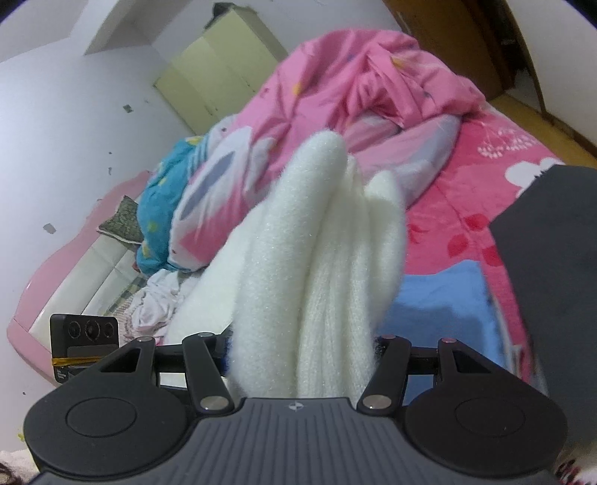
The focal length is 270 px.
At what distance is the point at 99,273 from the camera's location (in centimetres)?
126.2

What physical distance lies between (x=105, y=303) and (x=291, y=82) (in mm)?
1373

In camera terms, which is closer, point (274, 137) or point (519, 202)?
point (519, 202)

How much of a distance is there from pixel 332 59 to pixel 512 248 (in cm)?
87.1

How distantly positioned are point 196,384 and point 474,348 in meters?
0.240

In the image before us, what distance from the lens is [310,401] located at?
6.0 centimetres

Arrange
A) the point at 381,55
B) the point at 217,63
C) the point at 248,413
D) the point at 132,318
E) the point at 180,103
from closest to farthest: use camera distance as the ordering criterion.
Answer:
the point at 248,413, the point at 381,55, the point at 132,318, the point at 217,63, the point at 180,103

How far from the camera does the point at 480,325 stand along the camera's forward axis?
218 mm

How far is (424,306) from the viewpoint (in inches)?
11.04

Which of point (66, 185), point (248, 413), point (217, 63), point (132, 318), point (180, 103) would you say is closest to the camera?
point (248, 413)

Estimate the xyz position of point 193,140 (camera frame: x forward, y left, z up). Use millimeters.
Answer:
(1097, 455, 514)

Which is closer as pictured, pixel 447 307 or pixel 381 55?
pixel 447 307

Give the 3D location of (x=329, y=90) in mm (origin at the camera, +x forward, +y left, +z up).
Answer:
(730, -99, 501)

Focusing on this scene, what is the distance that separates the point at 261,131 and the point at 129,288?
3.740 feet

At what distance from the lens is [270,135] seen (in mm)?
736

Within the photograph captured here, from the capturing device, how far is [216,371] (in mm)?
70

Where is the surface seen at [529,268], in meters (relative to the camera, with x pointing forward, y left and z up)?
(0.175, -0.196, -0.010)

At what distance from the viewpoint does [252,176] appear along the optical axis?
74.8cm

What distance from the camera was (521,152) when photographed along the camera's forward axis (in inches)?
17.91

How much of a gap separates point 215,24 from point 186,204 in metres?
1.791

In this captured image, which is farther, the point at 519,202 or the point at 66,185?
the point at 66,185

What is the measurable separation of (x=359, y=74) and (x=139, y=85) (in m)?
2.119

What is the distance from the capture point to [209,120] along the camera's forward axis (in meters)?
2.078
